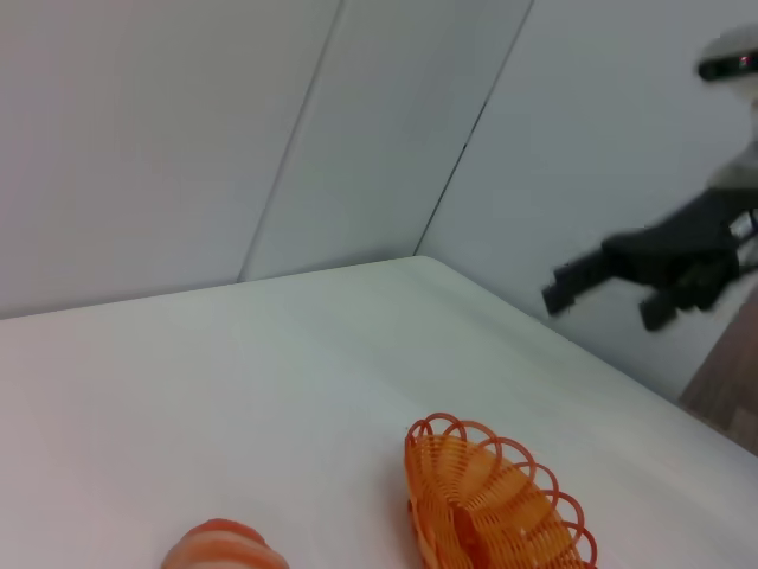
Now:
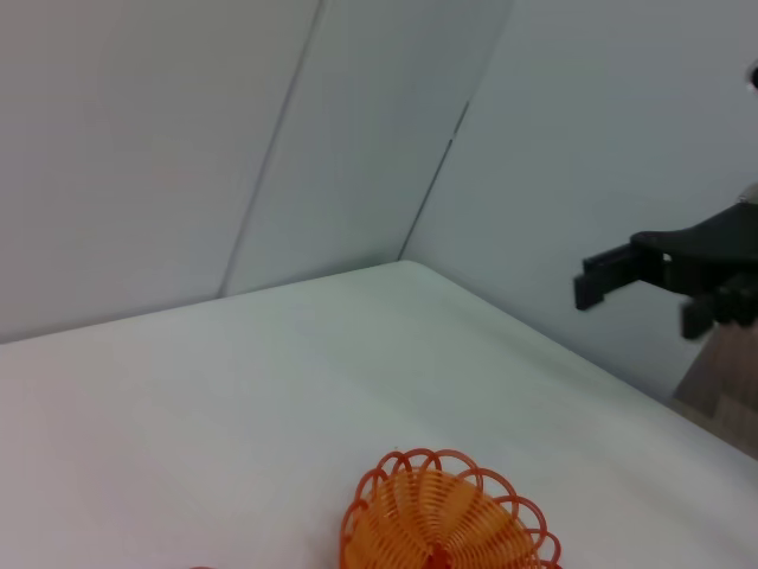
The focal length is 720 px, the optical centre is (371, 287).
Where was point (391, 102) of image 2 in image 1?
[411, 98]
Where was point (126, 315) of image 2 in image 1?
[150, 294]
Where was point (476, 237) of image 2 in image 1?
[491, 234]
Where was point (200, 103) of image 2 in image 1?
[227, 92]
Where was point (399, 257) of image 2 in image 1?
[415, 252]
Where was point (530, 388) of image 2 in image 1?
[538, 380]
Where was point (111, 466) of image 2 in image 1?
[135, 429]
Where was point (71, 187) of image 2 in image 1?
[104, 167]
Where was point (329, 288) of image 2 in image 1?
[346, 278]
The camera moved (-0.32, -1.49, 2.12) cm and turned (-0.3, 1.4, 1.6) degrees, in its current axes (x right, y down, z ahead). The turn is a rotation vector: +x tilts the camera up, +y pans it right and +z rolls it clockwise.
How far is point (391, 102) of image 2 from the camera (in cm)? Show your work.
Same point in image 1: (411, 98)
Lens distortion: small
Corrected for the turn = (411, 98) rotated by (0.3, -1.4, -1.6) degrees = (388, 93)
Parallax in y = 93 - 102 = -9 px, too small to triangulate
Estimated depth: about 74.6 cm
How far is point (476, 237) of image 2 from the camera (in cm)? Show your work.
Same point in image 1: (491, 234)
Lens distortion: small
Corrected for the turn = (491, 234) rotated by (0.3, -1.4, -1.6) degrees = (471, 227)
Parallax in y = 227 - 237 = -10 px
Pixels from centre = 227 - 287 = -60 px
Depth = (focal length * move down - pixels from centre * move ahead) / parallax = (720 * (-1.49) - (-60) * 2.12) / (-10) = (-1072.8 - (-127.2)) / (-10) = -945.6 / (-10) = 94.6 cm
